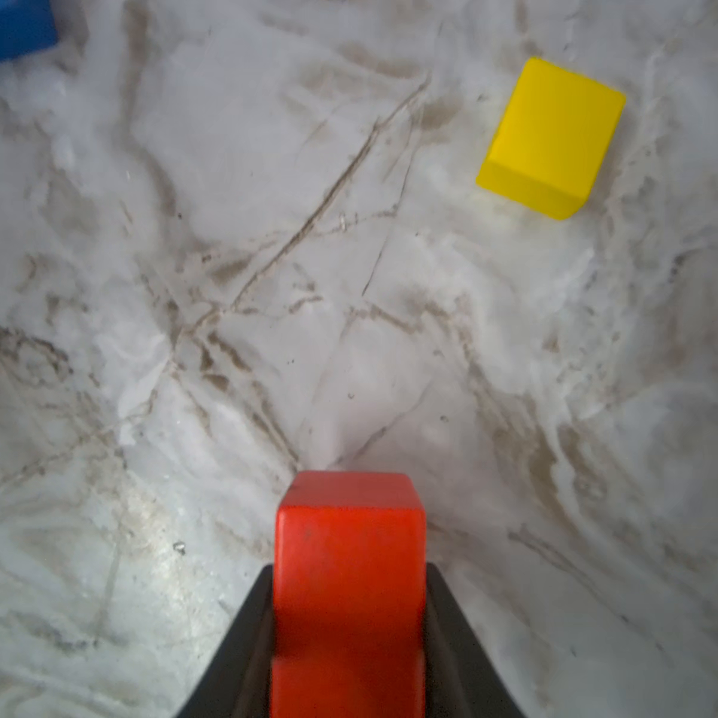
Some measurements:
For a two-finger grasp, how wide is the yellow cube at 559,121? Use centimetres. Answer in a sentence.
From the image, the width of the yellow cube at 559,121 is estimated at 3 cm.
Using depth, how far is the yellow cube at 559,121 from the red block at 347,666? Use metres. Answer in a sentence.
The Euclidean distance from the yellow cube at 559,121 to the red block at 347,666 measures 0.13 m.
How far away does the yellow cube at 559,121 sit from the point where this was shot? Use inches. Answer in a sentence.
Looking through the camera, the yellow cube at 559,121 is about 4 in away.
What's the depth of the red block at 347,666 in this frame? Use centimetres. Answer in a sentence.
The estimated depth of the red block at 347,666 from the camera is 8 cm.
